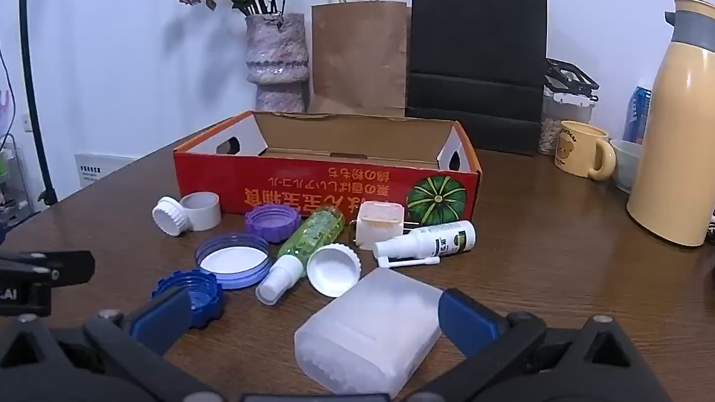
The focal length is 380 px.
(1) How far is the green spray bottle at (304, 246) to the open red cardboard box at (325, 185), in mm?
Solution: Approx. 91 mm
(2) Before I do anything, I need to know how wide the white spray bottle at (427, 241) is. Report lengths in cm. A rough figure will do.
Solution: Approx. 3 cm
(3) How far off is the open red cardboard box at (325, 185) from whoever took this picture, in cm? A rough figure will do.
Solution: Approx. 38 cm
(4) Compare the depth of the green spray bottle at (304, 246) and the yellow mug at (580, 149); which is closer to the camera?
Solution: The green spray bottle
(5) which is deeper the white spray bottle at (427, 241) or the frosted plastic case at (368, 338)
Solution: The white spray bottle
